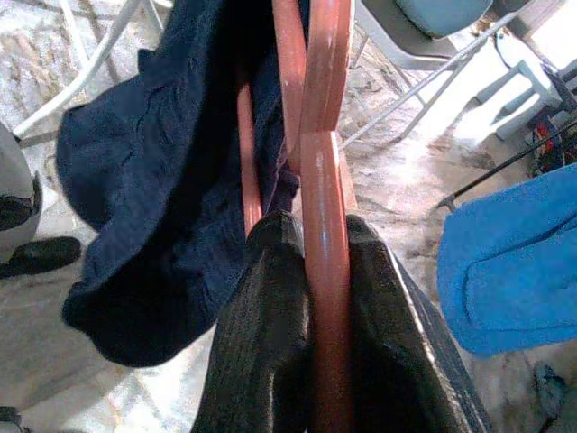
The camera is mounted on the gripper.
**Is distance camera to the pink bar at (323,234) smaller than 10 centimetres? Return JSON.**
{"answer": true}

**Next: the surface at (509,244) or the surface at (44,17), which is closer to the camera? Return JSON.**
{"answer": "surface at (509,244)"}

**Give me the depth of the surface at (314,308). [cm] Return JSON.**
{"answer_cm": 6.3}

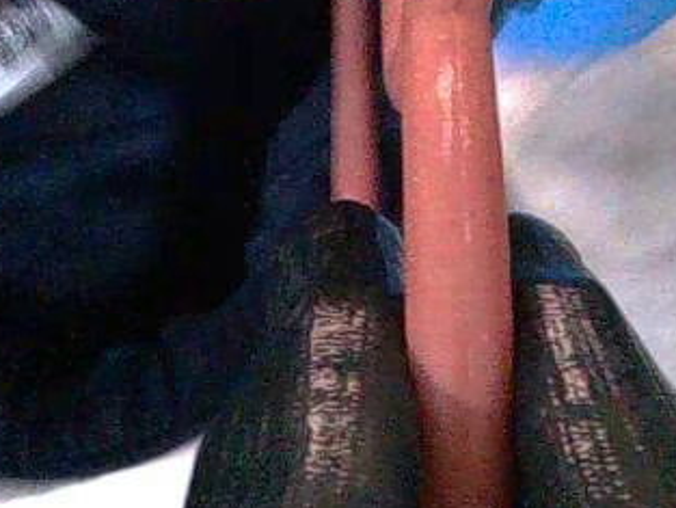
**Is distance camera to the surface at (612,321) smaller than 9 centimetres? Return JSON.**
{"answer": true}

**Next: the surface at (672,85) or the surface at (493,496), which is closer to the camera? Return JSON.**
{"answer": "surface at (493,496)"}

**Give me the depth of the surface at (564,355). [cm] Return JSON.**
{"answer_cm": 6.5}

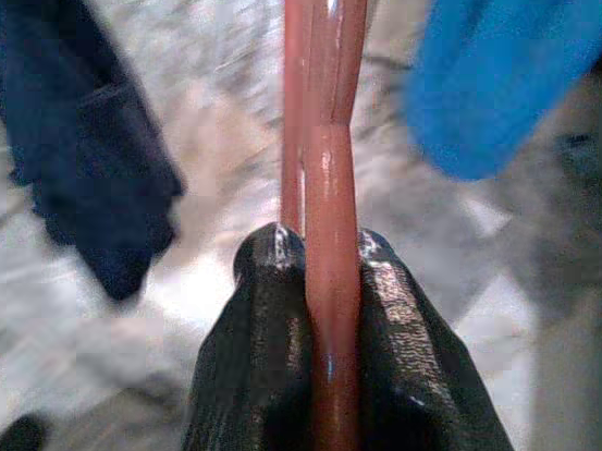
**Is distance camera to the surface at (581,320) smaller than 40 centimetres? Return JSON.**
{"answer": false}

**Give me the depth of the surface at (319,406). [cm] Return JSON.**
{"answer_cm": 6.3}

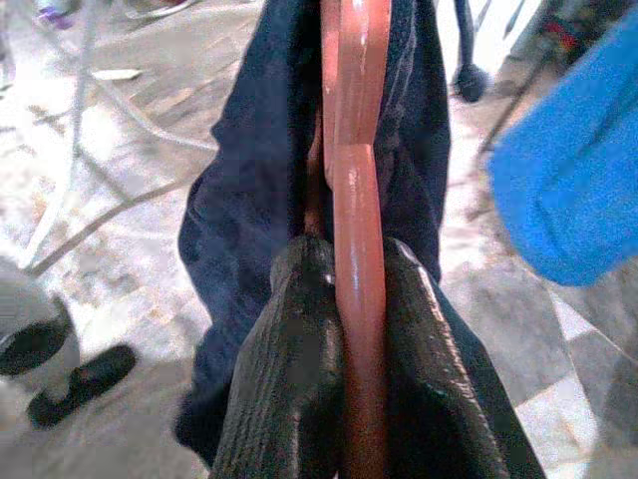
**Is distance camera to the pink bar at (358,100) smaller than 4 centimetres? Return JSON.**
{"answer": false}

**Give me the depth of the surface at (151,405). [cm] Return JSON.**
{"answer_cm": 74.4}

